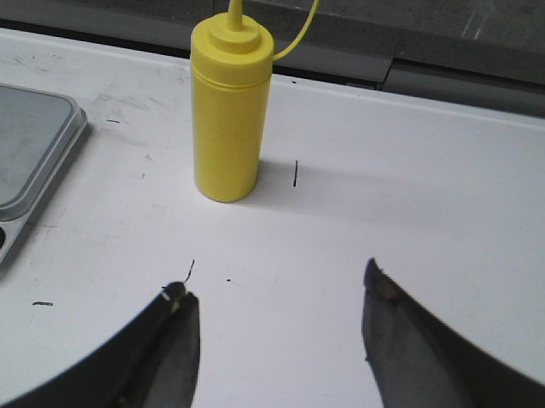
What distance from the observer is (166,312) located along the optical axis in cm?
9.3

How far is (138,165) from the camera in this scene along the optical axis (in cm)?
43.4

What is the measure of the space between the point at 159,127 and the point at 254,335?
254 mm

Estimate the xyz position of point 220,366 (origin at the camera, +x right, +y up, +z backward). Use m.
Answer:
(-0.040, -0.124, -0.329)

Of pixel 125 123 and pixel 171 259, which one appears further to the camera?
pixel 125 123

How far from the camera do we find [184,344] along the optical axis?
10.0cm

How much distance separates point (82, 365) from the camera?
0.07 metres

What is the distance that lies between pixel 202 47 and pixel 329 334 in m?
0.24

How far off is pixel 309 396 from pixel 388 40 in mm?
391

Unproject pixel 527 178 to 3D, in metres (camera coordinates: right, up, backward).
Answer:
(0.296, 0.030, -0.497)

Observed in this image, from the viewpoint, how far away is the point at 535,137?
0.54 metres

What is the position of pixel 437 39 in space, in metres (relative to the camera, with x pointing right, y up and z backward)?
(0.189, 0.188, -0.485)

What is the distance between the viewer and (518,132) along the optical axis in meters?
0.55

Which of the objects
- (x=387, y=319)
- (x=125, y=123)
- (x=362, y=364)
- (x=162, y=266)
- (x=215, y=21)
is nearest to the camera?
(x=387, y=319)

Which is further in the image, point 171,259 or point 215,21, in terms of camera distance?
point 171,259

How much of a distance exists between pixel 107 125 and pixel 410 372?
446mm

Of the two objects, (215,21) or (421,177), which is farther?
(421,177)

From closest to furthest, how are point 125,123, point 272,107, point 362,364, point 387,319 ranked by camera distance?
point 387,319 < point 362,364 < point 125,123 < point 272,107

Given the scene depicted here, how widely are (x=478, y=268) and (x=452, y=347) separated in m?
0.38

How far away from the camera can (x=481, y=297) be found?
394mm

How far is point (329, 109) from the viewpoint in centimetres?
52.5

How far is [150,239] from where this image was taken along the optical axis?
385 millimetres

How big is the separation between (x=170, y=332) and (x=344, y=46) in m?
0.48
